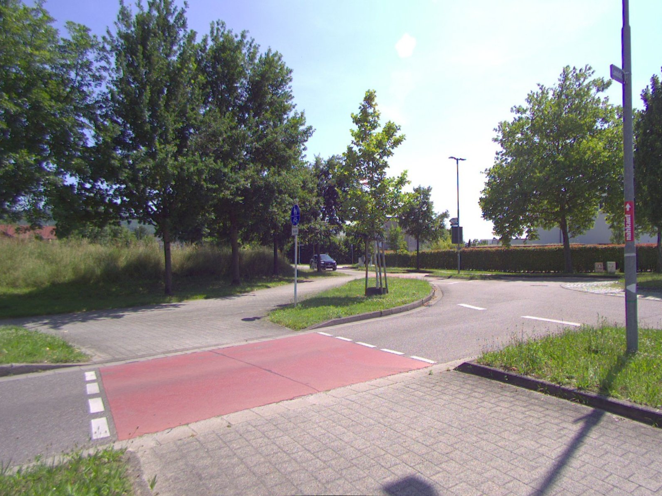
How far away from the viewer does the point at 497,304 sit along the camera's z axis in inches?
472

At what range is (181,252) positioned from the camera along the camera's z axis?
25.0m

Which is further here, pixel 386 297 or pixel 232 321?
pixel 386 297

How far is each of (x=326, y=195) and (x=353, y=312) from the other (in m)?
25.9

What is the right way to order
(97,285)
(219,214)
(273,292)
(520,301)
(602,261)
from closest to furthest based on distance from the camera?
(520,301)
(273,292)
(97,285)
(219,214)
(602,261)

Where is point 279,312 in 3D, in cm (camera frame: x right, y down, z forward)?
(-128, 155, 1013)

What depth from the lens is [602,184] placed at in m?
26.8

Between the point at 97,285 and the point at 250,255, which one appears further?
the point at 250,255

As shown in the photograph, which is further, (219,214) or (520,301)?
(219,214)

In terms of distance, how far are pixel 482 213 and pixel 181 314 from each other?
26718mm

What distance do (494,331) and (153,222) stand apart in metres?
14.0

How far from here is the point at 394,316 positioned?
33.4ft

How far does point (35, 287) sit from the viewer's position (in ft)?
55.4

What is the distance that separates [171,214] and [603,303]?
1545 centimetres

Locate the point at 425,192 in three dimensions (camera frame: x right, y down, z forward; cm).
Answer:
(923, -520, 3966)

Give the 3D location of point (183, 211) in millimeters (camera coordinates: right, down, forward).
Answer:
(-6350, -1535, 17679)

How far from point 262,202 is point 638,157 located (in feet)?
54.0

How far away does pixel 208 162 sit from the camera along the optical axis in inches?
612

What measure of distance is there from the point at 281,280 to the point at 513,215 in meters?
18.2

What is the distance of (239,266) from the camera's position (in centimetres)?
2650

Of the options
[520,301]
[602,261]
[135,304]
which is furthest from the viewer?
[602,261]

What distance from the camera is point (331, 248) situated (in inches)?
2547

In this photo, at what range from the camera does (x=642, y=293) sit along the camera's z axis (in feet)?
42.2
